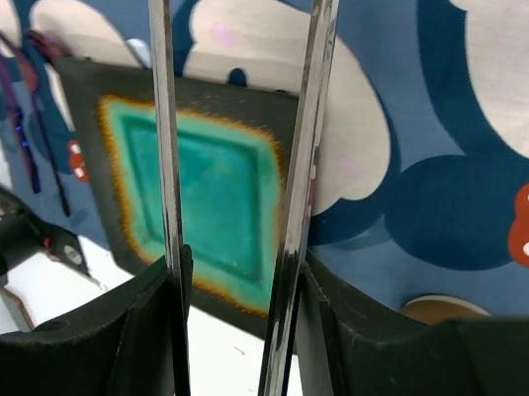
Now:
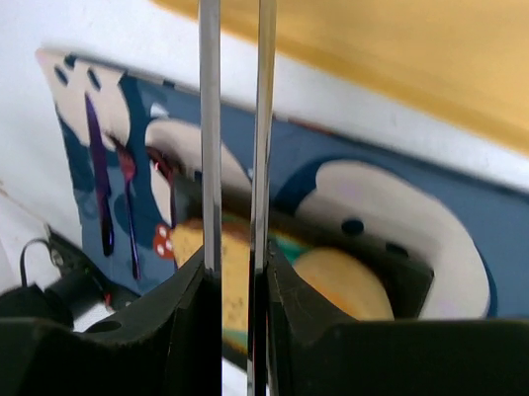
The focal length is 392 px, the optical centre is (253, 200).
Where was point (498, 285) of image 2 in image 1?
[393, 120]
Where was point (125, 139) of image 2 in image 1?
[16, 38]
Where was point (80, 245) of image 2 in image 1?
[10, 186]
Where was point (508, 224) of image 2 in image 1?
[388, 27]
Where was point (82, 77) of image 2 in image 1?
out of view
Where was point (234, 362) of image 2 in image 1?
hidden
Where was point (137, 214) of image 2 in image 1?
[50, 134]
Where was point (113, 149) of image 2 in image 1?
[9, 55]
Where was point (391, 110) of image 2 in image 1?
out of view
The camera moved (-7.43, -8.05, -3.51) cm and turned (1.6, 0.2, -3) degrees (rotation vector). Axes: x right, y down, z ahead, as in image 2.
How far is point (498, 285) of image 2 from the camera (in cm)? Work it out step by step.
In image 1: (393, 120)
Lens distortion: small
Corrected for the turn = (393, 120) rotated by (-1.6, -0.2, 3) degrees = (394, 139)
Shift in y = 139 - 285 = -146 px
Pixels from centre = 139 - 200 = -61 px
Depth = (focal length * move down - pixels from centre * move ahead) / shift = (392 * (-8.05) - (-61) * (-3.51)) / (-146) = (-3155.6 - 214.11) / (-146) = -3369.71 / (-146) = 23.1 cm
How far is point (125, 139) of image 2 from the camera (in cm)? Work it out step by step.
In image 1: (16, 38)
Lens distortion: small
Corrected for the turn = (16, 38) rotated by (-1.6, -0.2, 3) degrees = (25, 38)
Shift in y = 38 - 139 = -101 px
Pixels from centre = 38 - 200 = -162 px
Depth = (focal length * move down - pixels from centre * move ahead) / shift = (392 * (-8.05) - (-162) * (-3.51)) / (-101) = (-3155.6 - 568.62) / (-101) = -3724.22 / (-101) = 36.9 cm
